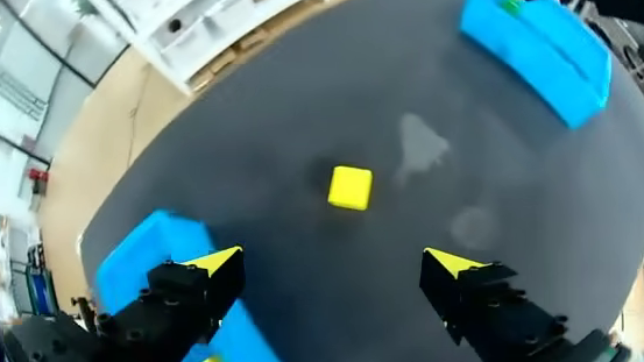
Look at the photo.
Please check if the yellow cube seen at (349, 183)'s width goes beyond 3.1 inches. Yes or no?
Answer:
no
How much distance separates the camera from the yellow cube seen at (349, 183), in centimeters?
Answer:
20.6
